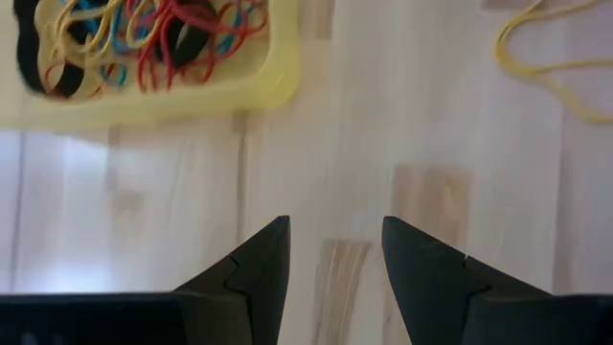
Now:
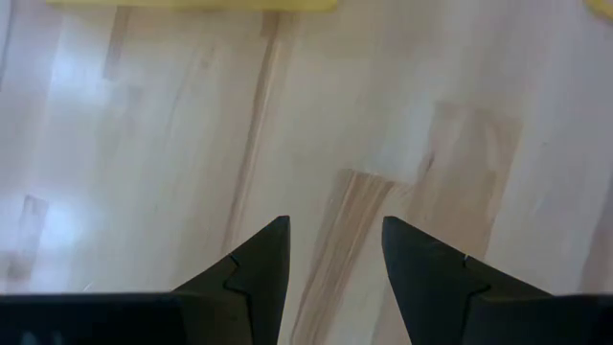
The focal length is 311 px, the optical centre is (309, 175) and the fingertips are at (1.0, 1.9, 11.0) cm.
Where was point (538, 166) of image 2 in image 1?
[492, 211]
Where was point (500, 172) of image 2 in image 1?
[461, 221]
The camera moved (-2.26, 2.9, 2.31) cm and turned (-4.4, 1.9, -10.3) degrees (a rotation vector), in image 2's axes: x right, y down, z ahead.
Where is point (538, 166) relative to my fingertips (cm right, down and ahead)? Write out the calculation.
Same point in image 1: (492, 211)
Lens distortion: small
Without the rotation = (492, 211) rotated by (4.4, -1.9, 10.3) degrees = (470, 217)
Shift in x = 470 - 538 = -68 px
Pixels from centre = 470 - 309 = 161 px
Depth = (focal length · move right - pixels from centre · move ahead) / shift = (311 · (-2.26) - 161 · 2.31) / (-68) = (-702.86 - 371.91) / (-68) = -1074.77 / (-68) = 15.8 cm
Right of the camera ≈ 11.8 cm
Down from the camera ≈ -0.5 cm
From the fingertips = (right, down, depth) - fingertips = (11.8, -0.5, 15.8) - (1.0, 1.9, 11.0) = (10.8, -2.4, 4.8) cm
Between the fingers? no
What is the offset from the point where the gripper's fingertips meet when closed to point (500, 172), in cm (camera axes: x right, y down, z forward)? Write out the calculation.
Same point in image 1: (461, 221)
Lens distortion: small
Without the rotation = (461, 221) rotated by (4.4, -1.9, 10.3) degrees = (439, 221)
Shift in x = 439 - 500 = -61 px
Pixels from centre = 439 - 309 = 130 px
Depth = (focal length · move right - pixels from centre · move ahead) / shift = (311 · (-2.26) - 130 · 2.31) / (-61) = (-702.86 - 300.3) / (-61) = -1003.16 / (-61) = 16.4 cm
Right of the camera = (x - centre x) · depth / focal length = (500 - 309) · 16.4 / 311 = 10.1 cm
Down from the camera = (y - centre y) · depth / focal length = (172 - 175) · 16.4 / 311 = -0.2 cm
From the fingertips = (right, down, depth) - fingertips = (10.1, -0.2, 16.4) - (1.0, 1.9, 11.0) = (9.1, -2.1, 5.4) cm
Between the fingers? no
